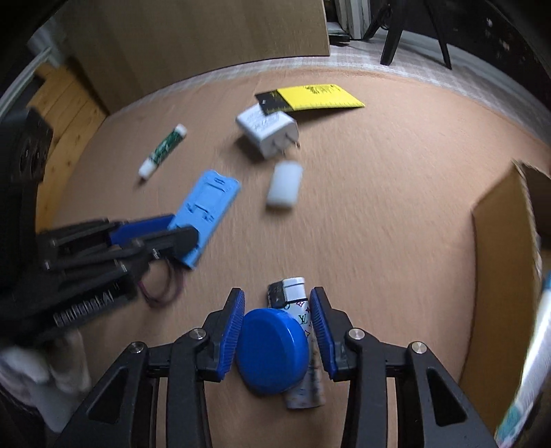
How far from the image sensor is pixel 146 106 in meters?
0.294

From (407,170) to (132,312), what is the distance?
268 mm

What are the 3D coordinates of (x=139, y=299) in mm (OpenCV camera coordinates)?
(-125, 55, 161)

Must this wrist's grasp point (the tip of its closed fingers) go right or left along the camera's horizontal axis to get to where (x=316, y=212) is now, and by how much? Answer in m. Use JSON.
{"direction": "right", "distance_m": 0.027}

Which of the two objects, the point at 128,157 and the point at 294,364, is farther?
the point at 128,157

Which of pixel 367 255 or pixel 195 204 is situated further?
pixel 195 204

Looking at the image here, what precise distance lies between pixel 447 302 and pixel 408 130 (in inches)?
5.82

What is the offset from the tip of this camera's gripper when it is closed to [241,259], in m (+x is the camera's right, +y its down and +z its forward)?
(-0.025, -0.022, 0.019)

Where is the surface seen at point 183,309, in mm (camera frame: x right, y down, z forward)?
(-72, 54, 147)

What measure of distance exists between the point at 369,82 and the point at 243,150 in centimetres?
16.9

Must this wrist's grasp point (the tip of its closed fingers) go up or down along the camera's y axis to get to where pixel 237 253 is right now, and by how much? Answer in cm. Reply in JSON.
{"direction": "up", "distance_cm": 2.7}

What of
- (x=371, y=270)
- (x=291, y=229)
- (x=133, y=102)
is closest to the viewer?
(x=371, y=270)

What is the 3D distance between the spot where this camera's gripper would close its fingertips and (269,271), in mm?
20

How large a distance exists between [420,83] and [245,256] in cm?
28.9

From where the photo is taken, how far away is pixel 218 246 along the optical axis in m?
0.156

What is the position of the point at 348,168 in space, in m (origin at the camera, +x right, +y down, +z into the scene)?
(0.055, -0.054, 0.150)

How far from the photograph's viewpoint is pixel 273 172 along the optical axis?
164 millimetres

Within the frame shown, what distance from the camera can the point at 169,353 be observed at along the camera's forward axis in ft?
0.218

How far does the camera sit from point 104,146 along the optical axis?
0.981 ft

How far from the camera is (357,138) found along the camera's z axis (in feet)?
0.513

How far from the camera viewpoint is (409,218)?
12.7 cm

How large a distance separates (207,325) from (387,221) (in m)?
0.126

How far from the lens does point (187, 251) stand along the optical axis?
0.484 ft

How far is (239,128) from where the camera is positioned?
175 millimetres

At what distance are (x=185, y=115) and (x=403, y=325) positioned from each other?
32.5 cm

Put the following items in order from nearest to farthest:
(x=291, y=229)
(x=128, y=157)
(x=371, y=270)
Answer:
(x=371, y=270)
(x=291, y=229)
(x=128, y=157)
